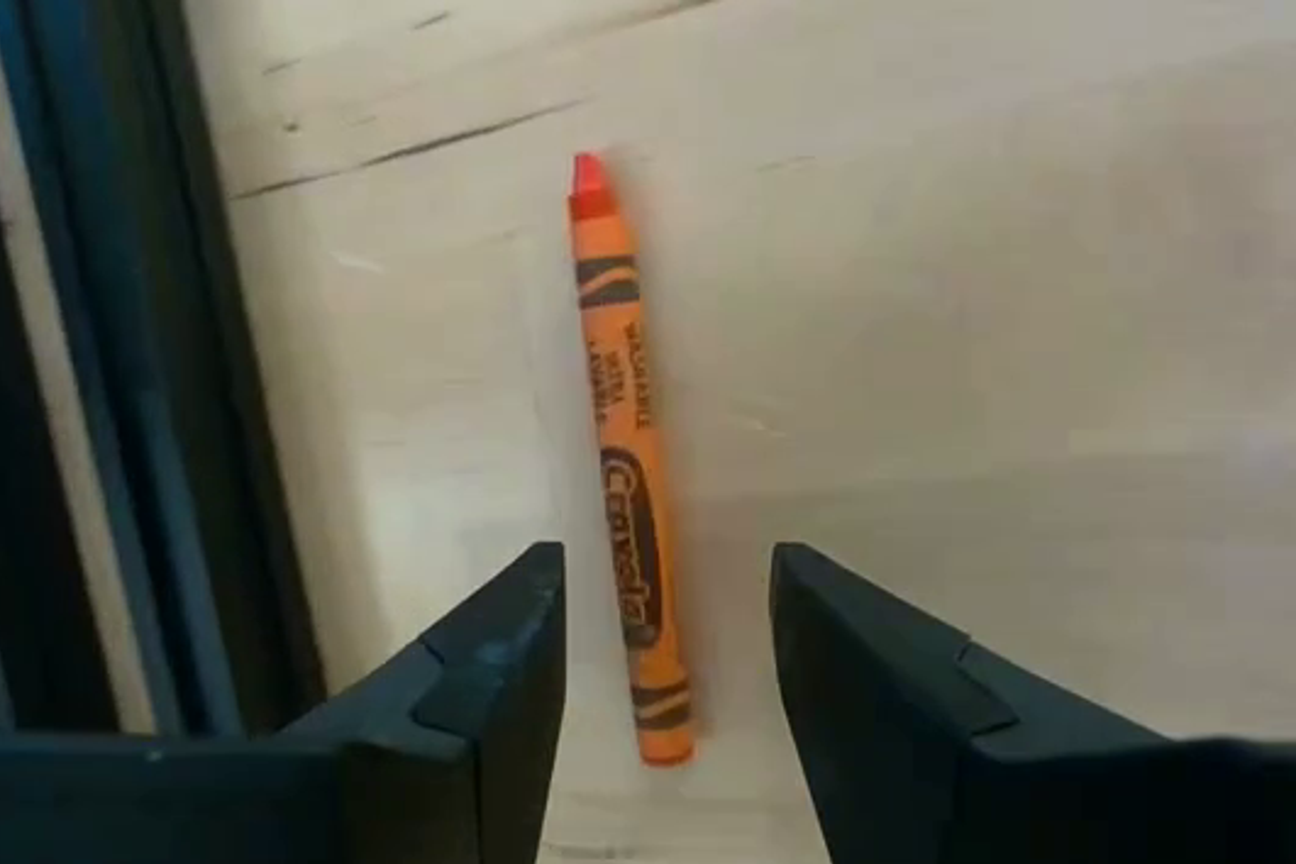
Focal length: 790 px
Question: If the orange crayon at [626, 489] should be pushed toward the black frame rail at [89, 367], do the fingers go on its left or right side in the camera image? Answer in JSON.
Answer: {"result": "right"}

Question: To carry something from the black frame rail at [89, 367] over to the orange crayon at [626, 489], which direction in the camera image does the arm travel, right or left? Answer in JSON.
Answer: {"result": "right"}

